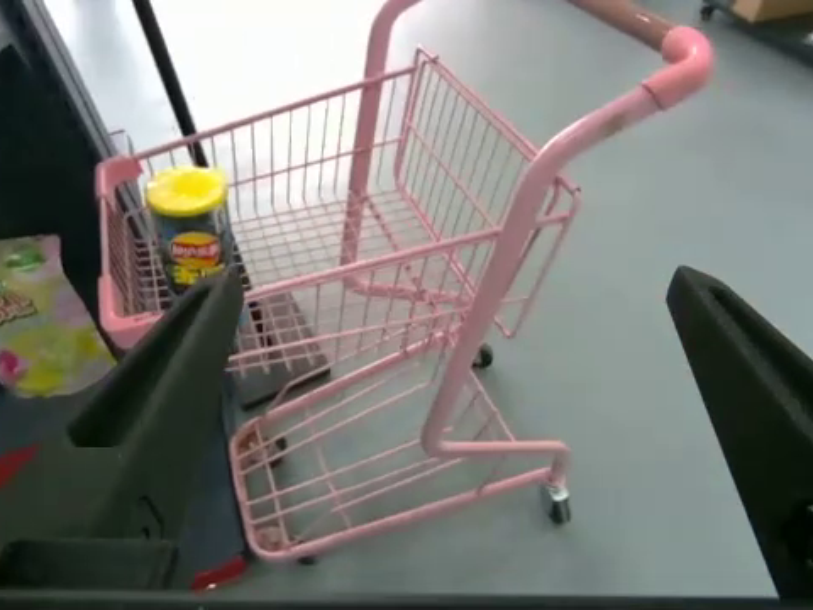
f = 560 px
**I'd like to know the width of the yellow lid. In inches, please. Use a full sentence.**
The width across the yellow lid works out to 2.6 inches.

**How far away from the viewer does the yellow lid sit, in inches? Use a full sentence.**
Seen from the camera, the yellow lid lies at a depth of 19.2 inches.

